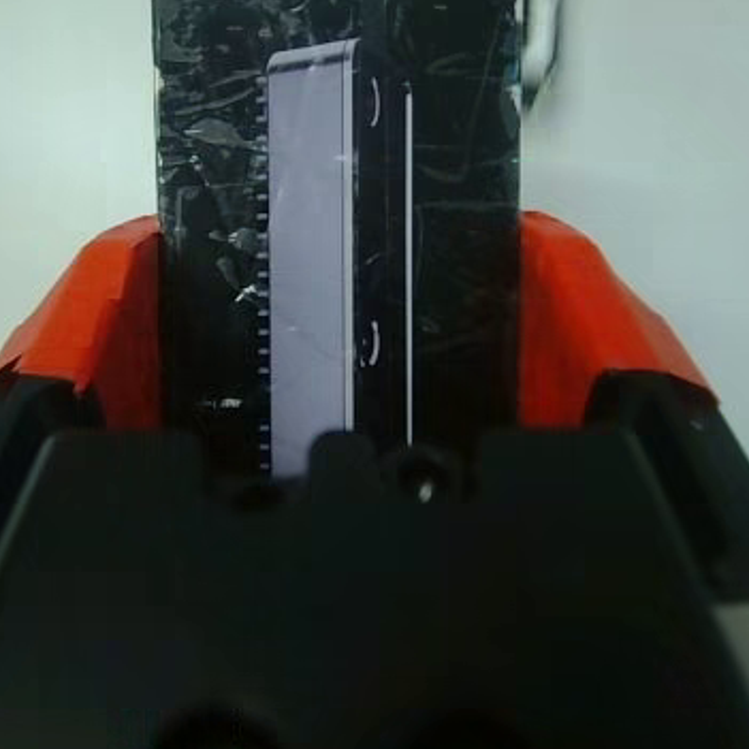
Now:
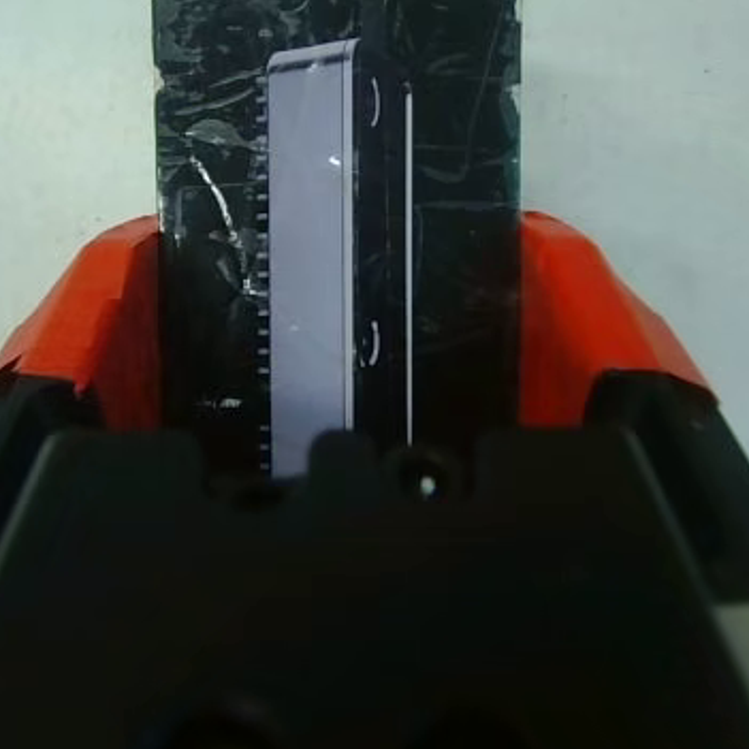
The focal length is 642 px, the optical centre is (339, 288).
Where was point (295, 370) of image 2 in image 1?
moved
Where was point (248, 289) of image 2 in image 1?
moved
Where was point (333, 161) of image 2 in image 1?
moved
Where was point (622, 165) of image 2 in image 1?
[642, 52]
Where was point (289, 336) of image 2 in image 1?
moved
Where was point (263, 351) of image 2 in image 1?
moved
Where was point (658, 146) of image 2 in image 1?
[666, 42]
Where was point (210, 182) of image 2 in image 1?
moved
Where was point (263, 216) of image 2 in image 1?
moved
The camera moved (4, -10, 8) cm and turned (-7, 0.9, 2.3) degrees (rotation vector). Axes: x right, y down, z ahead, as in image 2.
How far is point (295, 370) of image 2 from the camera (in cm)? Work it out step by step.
Match in image 1: it moved, so can't triangulate
Depth by eye ≈ 10.5 cm
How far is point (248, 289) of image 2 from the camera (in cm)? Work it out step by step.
Match in image 1: it moved, so can't triangulate
Depth by eye ≈ 10.6 cm
